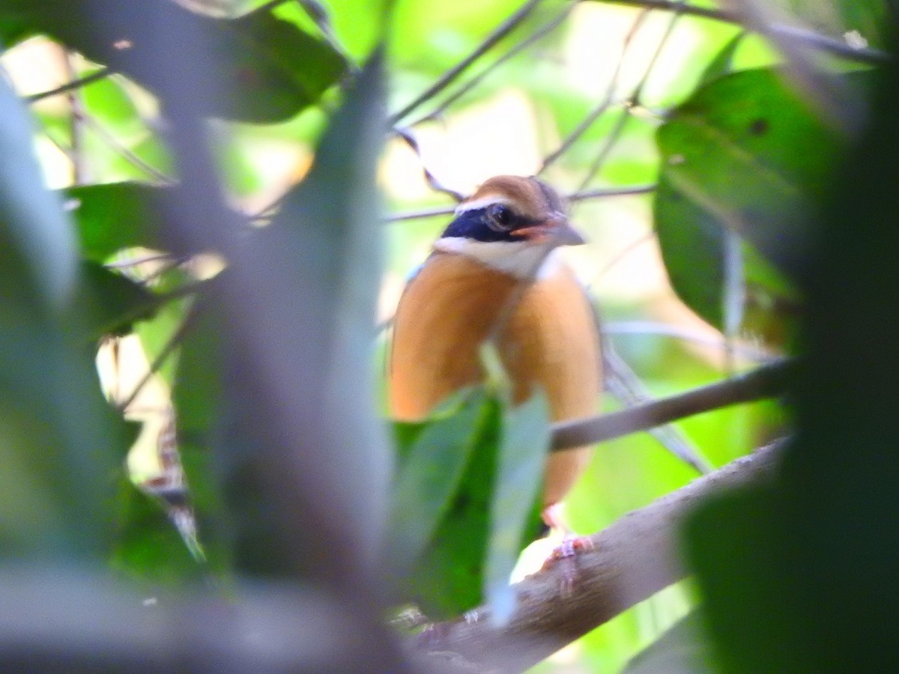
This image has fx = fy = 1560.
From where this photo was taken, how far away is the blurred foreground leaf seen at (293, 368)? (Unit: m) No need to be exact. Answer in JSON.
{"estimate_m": 0.31}

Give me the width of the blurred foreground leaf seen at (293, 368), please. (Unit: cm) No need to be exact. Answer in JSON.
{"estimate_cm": 4}

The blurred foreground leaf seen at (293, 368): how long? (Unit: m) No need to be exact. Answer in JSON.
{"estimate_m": 0.11}

